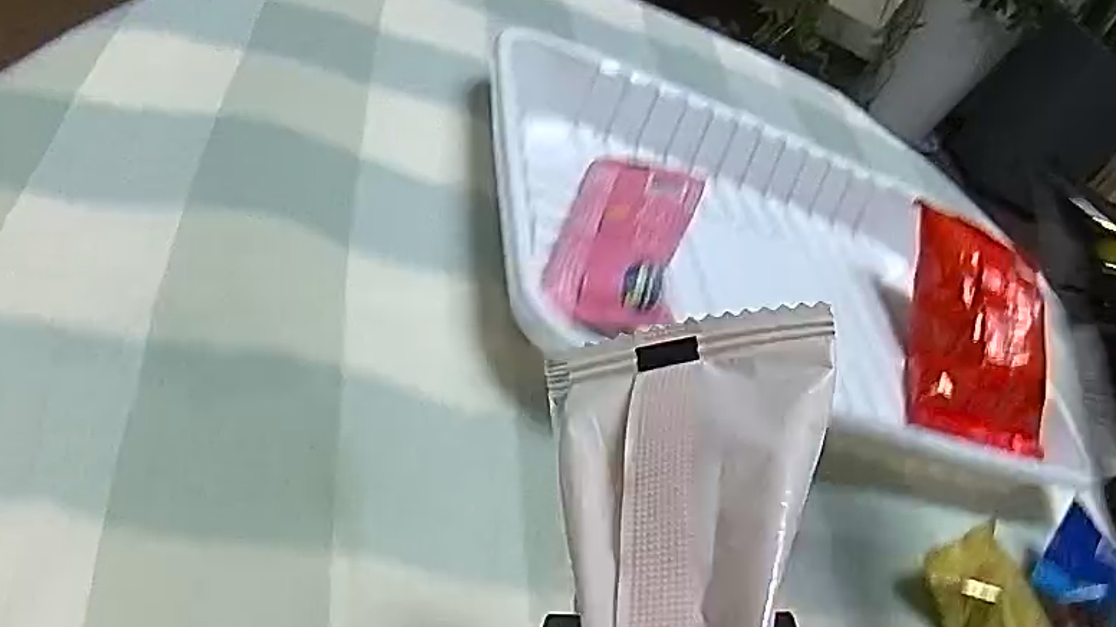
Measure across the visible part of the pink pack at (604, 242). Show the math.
True size ≈ 4.2 cm
Opposite edges: (559, 231), (672, 260)
Size in the image = √((672 − 559)² + (260 − 231)²) = 117 px
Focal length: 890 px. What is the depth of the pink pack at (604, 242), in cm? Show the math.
Distance = focal length × true size ÷ size in the image = 890 × 4.2 ÷ 117 = 31.9 cm
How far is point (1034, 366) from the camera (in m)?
0.382
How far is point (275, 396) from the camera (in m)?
0.218
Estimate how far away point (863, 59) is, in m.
2.074
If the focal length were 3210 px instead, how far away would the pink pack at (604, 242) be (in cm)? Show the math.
Distance = focal length × true size ÷ size in the image = 3210 × 4.2 ÷ 117 = 115.2 cm
